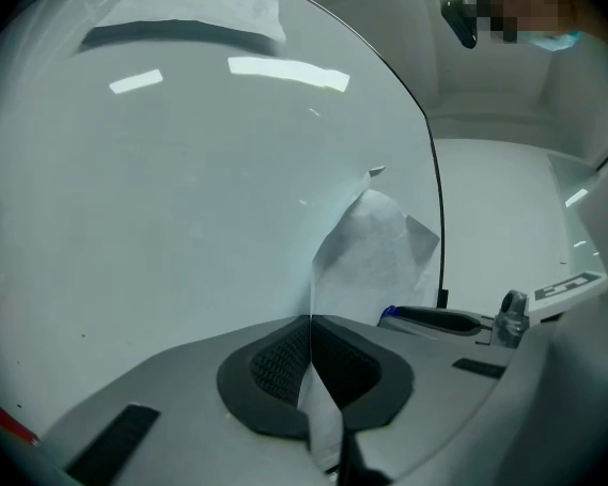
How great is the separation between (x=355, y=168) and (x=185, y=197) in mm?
138

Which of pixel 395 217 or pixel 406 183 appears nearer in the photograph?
pixel 395 217

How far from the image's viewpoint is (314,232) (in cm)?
11.1

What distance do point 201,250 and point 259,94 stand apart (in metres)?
0.117

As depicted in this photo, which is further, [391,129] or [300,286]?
[391,129]

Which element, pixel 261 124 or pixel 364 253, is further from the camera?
pixel 364 253

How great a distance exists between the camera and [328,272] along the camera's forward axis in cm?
12.8

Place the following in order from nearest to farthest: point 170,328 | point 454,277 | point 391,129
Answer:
point 170,328 < point 391,129 < point 454,277

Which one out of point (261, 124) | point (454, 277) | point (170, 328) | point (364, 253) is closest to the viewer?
point (170, 328)

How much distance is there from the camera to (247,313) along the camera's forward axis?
3.30 inches

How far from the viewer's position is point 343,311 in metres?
0.133

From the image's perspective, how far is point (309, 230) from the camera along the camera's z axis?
0.357 ft

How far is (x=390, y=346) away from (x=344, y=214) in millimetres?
97

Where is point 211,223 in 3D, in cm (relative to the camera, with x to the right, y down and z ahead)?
(-4.8, -1.0, 7.7)

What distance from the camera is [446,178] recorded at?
97.8 centimetres

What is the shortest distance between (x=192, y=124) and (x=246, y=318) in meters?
0.117

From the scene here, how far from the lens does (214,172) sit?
0.078 m

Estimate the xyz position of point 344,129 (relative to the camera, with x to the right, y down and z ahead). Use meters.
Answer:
(0.040, -0.113, 0.137)

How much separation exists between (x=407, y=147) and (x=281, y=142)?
0.250 m

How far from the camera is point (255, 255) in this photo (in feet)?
0.291

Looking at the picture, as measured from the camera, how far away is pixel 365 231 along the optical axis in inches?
5.50

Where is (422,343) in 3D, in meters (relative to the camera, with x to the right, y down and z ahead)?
(0.057, 0.050, 0.060)

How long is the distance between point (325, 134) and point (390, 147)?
12.5 centimetres
